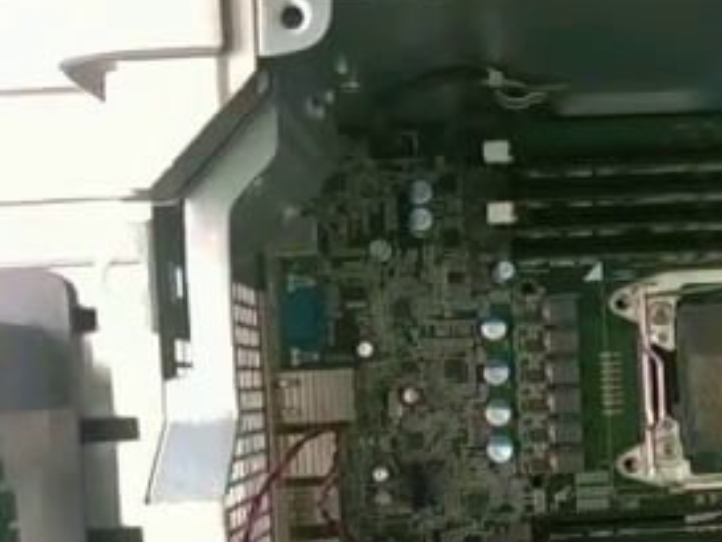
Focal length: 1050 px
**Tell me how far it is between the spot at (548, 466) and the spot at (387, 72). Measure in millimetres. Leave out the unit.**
141

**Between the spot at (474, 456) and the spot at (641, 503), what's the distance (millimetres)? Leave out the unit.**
60

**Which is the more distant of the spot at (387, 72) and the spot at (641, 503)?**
spot at (641, 503)

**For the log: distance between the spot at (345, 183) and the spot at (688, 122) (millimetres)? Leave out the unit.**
119

